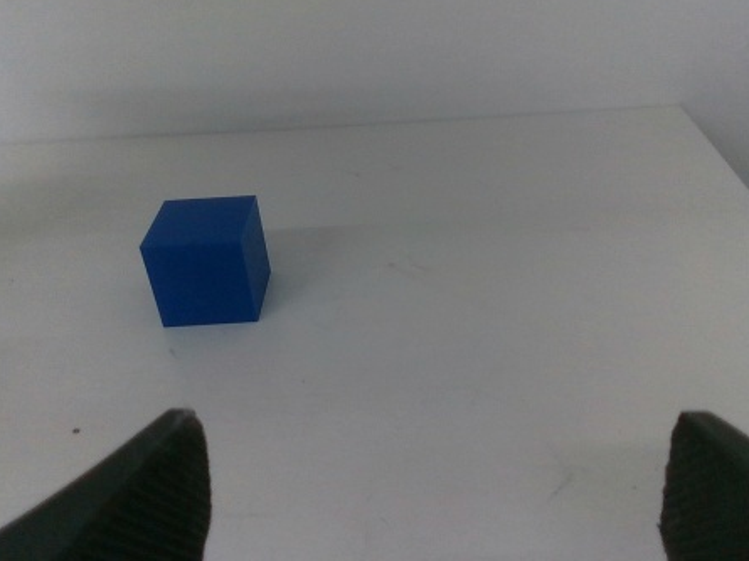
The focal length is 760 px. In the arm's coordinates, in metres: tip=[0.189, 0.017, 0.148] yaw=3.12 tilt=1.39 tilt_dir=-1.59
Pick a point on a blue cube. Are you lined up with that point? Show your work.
Blue cube: at (209, 258)
Spot straight below the gripper: below the image
Offset right in the image ≈ -0.106 m
Offset up in the image ≈ 0.244 m
Image right, in the arm's axes = (cos(yaw), sin(yaw)) = (cos(3.12), sin(3.12)) = (-1.000, 0.022)
Image up, in the arm's axes = (-sin(yaw), cos(yaw)) = (-0.022, -1.000)
Move = offset right * image right + offset up * image up = -0.106 * (-1.000, 0.022) + 0.244 * (-0.022, -1.000) = (0.101, -0.246) m
New position = tip + move = (0.189, 0.017) + (0.101, -0.246) = (0.290, -0.229) m
Distance to move = sqrt(0.101^2 + (-0.246)^2) = 0.266 m
Lined up (within 0.02 m)? 0.266 >= 0.02, so no
